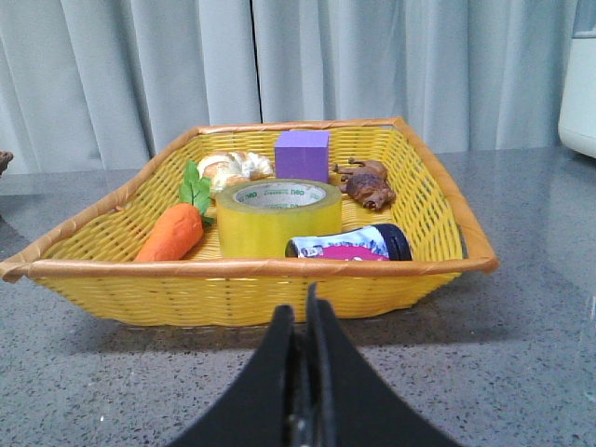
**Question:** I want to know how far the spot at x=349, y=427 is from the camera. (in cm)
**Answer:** 6.5 cm

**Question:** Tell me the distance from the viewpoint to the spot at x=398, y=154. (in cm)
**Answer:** 53.2 cm

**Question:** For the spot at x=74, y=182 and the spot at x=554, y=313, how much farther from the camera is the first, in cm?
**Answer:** 41.9 cm

